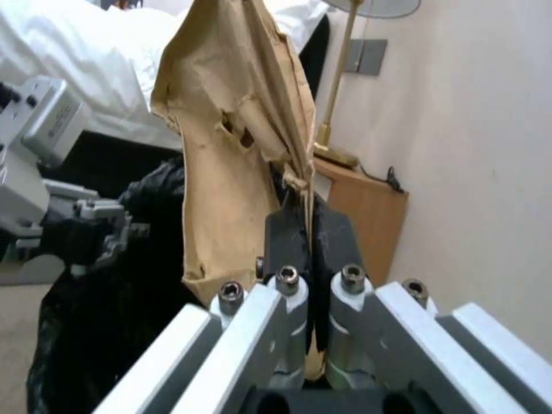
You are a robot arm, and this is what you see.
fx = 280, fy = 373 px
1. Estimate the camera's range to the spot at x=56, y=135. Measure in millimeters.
193 mm, roughly.
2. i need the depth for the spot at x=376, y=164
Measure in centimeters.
That's 93.0 cm.
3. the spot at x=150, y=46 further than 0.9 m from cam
nope
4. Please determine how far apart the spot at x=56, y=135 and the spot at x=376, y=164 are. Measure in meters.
Best guess: 0.885 m.
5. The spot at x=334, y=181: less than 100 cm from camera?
yep
